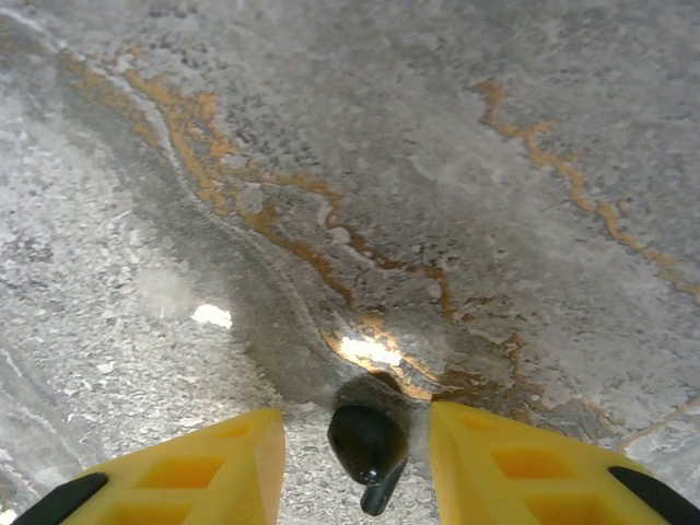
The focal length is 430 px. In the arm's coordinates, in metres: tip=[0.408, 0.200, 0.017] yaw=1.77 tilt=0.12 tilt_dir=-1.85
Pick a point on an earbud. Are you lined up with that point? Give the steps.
Earbud: pixel (369, 443)
Spot straight below the gripper: (356, 424)
Error right in the image ~ 0.003 m
Error up in the image ~ 0.001 m
Image right, in the arm's axes = (cos(yaw), sin(yaw)) = (cos(1.77), sin(1.77)) = (-0.198, 0.980)
Image up, in the arm's axes = (-sin(yaw), cos(yaw)) = (-0.980, -0.198)
Move = error right * image right + error up * image up = 0.003 * (-0.198, 0.980) + 0.001 * (-0.980, -0.198) = (-0.002, 0.003) m
New position = tip + move = (0.408, 0.200) + (-0.002, 0.003) = (0.406, 0.203) m
Length of the move = sqrt((-0.002)**2 + 0.003**2) = 0.004 m
Lined up (within 0.02 m)? 0.004 < 0.02, so yes
